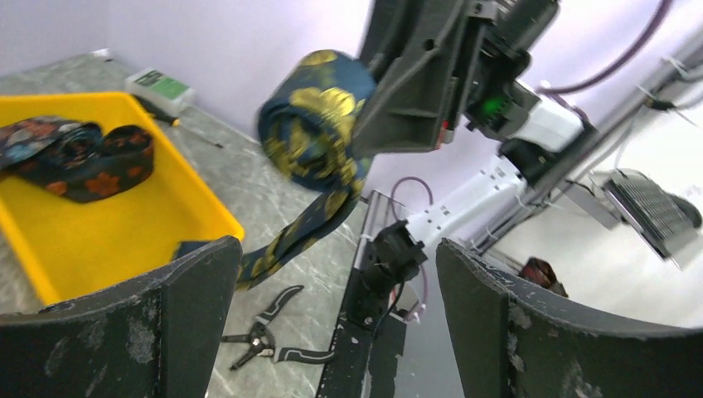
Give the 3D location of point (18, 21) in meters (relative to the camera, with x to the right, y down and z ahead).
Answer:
(-0.566, -0.307, 0.606)

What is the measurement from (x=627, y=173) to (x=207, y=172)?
886 mm

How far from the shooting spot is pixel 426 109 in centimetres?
23.0

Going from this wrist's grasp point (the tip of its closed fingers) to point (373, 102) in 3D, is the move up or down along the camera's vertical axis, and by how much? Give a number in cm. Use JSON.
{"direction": "up", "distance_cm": 6.9}

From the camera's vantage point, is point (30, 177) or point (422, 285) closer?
point (30, 177)

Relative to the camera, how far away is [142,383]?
8.1 centimetres

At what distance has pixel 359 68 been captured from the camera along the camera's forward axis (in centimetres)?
18.9

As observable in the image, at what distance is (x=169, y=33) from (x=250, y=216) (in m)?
0.460

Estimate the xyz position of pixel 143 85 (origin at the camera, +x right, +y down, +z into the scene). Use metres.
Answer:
(-0.414, -0.231, 0.711)

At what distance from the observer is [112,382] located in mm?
71

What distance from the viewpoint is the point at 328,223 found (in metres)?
0.227

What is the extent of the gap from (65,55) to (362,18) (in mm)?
611

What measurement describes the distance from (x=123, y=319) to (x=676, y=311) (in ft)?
4.732

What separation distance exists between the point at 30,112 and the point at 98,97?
9.8cm

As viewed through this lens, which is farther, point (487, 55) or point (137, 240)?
point (137, 240)

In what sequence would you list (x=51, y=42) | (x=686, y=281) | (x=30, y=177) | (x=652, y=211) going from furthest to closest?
(x=686, y=281), (x=51, y=42), (x=652, y=211), (x=30, y=177)

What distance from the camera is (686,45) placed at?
596mm

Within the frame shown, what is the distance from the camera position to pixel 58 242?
47.1 centimetres

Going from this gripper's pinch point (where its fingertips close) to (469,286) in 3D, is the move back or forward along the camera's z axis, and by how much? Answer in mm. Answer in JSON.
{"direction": "back", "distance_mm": 42}

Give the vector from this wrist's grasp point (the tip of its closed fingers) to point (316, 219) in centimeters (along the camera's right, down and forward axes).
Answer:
(-1.6, -0.6, 8.5)

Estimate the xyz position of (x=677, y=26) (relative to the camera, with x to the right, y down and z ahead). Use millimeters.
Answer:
(548, -293, 595)

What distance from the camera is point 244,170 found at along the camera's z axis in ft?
2.435

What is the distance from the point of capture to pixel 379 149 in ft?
0.672

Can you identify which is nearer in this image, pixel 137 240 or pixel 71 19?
pixel 137 240

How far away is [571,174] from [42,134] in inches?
36.32

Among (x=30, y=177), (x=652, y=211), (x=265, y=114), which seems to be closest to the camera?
(x=265, y=114)

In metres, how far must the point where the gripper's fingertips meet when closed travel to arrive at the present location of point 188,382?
0.071
